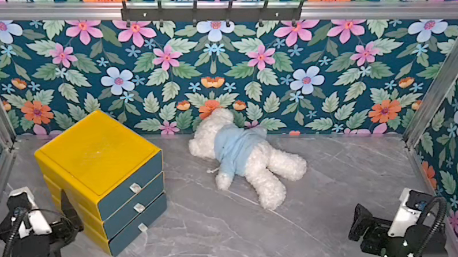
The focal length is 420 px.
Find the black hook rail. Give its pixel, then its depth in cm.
(160, 14), 93.6 cm
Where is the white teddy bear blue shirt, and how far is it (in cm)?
(236, 150), 107.3 cm
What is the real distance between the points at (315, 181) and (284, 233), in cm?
19.0
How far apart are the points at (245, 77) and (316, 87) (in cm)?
19.7
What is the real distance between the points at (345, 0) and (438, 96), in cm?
40.3
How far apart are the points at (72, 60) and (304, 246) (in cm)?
73.1
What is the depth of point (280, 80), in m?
1.119
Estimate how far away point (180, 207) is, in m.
1.074
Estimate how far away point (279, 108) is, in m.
1.184
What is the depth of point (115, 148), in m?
0.899
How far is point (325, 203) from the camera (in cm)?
108.5
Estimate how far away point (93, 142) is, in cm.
92.1
